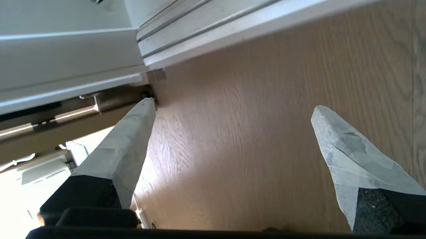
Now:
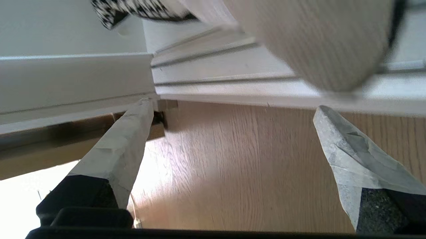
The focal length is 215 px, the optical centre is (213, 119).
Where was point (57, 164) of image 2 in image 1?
[61, 144]
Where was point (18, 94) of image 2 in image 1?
[20, 71]
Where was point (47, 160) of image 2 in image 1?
[51, 141]
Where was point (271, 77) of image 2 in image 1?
[243, 13]
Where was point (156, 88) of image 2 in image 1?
[144, 60]
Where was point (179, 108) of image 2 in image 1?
[167, 79]
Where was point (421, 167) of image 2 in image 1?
[359, 61]
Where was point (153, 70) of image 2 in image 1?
[139, 43]
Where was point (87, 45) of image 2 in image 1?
[76, 22]
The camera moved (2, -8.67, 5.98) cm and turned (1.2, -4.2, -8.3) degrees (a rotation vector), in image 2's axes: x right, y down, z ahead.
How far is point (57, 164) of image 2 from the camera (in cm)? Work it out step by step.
Match in image 1: (61, 144)
Lens distortion: small
Corrected for the turn = (61, 144) rotated by (-1.2, 4.2, 8.3) degrees = (81, 127)
Disparity in y = 127 - 164 = -37 px
Pixels from centre = 127 - 119 = 8 px
Depth = (focal length * move down - pixels from centre * move ahead) / disparity = (215 * (-8.67) - 8 * 5.98) / (-37) = (-1864.05 - 47.84) / (-37) = -1911.89 / (-37) = 51.7 cm
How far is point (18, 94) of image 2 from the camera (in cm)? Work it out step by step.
Match in image 1: (20, 71)
Lens distortion: small
Corrected for the turn = (20, 71) rotated by (-1.2, 4.2, 8.3) degrees = (55, 54)
Disparity in y = 54 - 94 = -40 px
Pixels from centre = 54 - 119 = -65 px
Depth = (focal length * move down - pixels from centre * move ahead) / disparity = (215 * (-8.67) - (-65) * 5.98) / (-40) = (-1864.05 - (-388.7)) / (-40) = -1475.35 / (-40) = 36.9 cm
